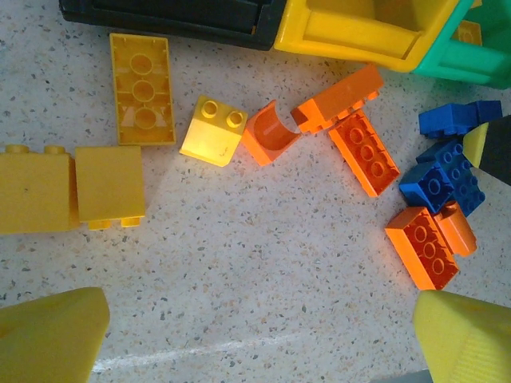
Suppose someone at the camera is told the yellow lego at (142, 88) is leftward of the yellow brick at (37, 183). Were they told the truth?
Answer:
No
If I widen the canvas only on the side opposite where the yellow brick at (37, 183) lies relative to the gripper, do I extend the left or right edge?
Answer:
Right
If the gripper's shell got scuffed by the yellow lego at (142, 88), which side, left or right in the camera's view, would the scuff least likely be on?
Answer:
Right
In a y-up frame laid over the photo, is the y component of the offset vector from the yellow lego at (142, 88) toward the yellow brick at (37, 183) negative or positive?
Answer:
Negative
